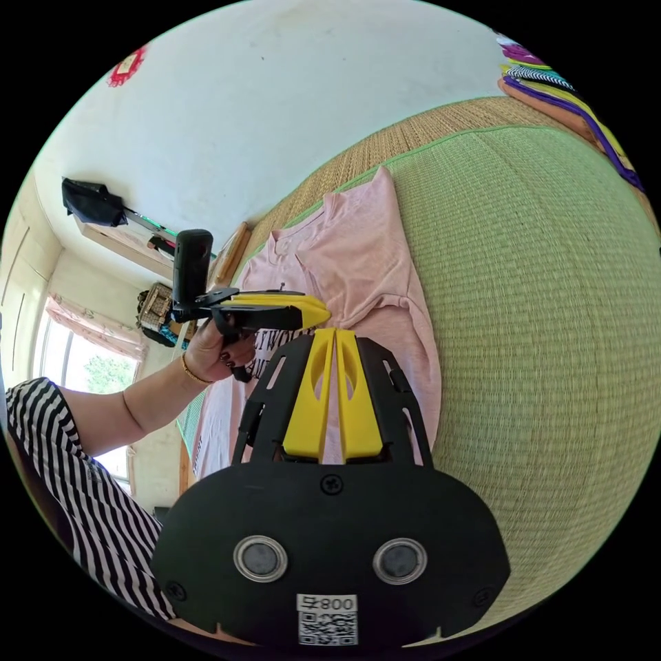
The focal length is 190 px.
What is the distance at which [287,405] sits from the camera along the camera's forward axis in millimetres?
71

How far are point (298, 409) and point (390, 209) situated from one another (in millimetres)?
223

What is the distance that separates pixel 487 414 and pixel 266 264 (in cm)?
44.2

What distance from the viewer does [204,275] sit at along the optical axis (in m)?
0.185

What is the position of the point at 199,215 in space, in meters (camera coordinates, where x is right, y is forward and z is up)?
(-0.610, 0.652, 0.541)

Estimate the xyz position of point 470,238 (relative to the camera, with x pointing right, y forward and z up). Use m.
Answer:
(0.113, 0.123, 0.079)

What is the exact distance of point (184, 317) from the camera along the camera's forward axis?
175 mm

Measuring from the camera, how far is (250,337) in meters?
0.216

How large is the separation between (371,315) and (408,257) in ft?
0.208

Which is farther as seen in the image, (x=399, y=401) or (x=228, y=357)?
(x=228, y=357)

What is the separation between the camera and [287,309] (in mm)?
163

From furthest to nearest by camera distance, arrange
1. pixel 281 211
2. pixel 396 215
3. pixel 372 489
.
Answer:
pixel 281 211
pixel 396 215
pixel 372 489

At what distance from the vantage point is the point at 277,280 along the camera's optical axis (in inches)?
12.97

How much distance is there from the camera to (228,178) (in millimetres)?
490

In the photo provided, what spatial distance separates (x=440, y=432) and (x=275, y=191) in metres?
0.769

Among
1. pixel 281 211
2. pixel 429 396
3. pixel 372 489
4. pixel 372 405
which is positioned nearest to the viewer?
pixel 372 489

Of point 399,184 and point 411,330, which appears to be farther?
point 399,184

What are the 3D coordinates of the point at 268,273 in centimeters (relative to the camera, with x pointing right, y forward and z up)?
(-13.4, 37.3, 12.4)

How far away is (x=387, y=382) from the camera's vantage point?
0.082m

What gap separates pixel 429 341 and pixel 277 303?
13.2cm

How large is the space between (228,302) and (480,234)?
0.786 feet

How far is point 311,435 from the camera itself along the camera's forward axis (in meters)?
0.062
